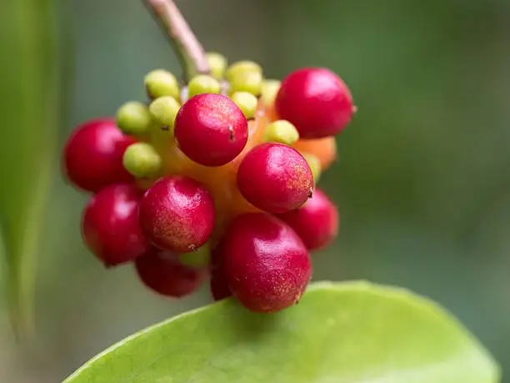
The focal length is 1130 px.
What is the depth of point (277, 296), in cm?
11.2
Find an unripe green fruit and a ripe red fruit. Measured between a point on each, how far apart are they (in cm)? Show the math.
Unripe green fruit: pixel (142, 160), depth ≈ 11.7 cm
Ripe red fruit: pixel (265, 263), depth ≈ 11.2 cm
Offset in the image plane ≈ 1.6 cm
Depth offset = 11.7 − 11.2 = 0.5 cm
Total distance = √(offset in the image plane² + depth offset²) = √(1.6² + 0.5²) = 1.7 cm
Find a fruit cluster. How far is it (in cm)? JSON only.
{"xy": [214, 181], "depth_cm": 11.6}
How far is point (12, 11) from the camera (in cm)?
13.7
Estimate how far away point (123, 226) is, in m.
0.117
